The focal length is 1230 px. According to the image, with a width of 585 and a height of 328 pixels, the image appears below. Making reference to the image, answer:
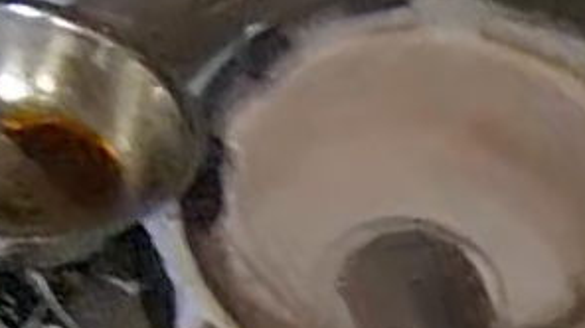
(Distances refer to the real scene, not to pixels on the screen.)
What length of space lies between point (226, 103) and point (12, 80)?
16.5cm

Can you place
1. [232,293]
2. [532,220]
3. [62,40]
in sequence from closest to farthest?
[232,293] → [62,40] → [532,220]

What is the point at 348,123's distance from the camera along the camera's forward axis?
3.204 ft

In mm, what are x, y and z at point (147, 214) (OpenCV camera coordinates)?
(-99, 34, 833)

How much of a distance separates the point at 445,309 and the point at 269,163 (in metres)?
0.19

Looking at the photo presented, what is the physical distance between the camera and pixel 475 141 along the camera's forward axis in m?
0.98

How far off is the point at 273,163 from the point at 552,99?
0.23 meters

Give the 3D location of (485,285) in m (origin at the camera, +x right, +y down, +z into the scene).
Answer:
(0.155, 0.098, 0.991)

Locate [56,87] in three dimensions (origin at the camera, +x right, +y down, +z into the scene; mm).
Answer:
(-175, -56, 904)

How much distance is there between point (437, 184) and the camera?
1.02 meters

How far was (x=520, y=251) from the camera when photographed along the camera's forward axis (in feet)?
3.41

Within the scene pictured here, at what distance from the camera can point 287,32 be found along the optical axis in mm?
924

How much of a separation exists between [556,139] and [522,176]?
48 millimetres

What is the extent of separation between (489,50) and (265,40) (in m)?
0.17

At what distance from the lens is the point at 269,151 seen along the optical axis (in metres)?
1.00

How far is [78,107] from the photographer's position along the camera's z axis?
0.89 m

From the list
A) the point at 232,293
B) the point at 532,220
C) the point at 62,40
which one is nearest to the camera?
the point at 232,293

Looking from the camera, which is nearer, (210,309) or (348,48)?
(210,309)

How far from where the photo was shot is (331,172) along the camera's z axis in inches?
39.97

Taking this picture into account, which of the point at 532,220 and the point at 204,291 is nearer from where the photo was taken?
the point at 204,291

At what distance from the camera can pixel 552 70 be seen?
91.3 cm

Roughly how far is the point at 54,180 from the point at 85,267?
0.07m

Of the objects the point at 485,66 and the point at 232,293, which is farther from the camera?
the point at 485,66
